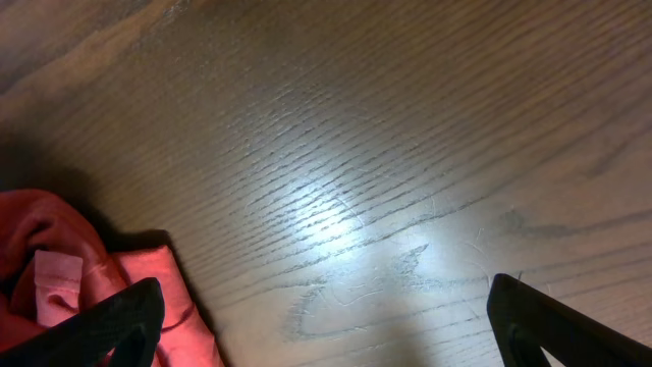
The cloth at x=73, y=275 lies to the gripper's left.
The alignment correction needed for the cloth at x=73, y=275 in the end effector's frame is 0.147 m to the left and 0.059 m down.
